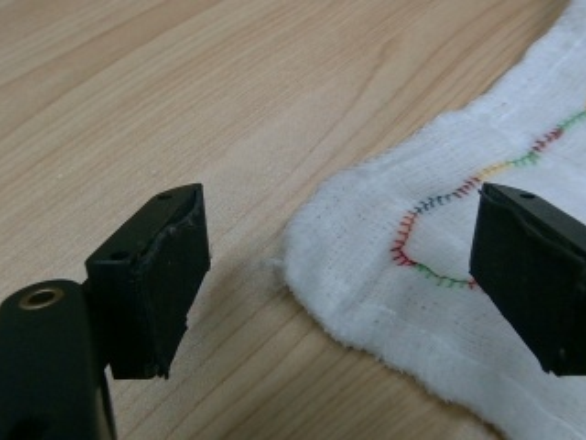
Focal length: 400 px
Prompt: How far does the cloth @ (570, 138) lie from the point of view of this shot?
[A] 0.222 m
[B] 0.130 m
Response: B

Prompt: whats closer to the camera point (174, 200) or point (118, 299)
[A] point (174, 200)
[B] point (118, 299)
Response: B

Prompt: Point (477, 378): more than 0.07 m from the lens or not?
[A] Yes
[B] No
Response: A

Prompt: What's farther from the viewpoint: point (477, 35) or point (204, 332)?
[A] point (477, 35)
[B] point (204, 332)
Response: A

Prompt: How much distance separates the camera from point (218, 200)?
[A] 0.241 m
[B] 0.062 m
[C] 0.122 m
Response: C

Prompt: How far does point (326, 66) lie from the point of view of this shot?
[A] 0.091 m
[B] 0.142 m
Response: B

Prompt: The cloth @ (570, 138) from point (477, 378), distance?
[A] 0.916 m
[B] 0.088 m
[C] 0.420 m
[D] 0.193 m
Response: B

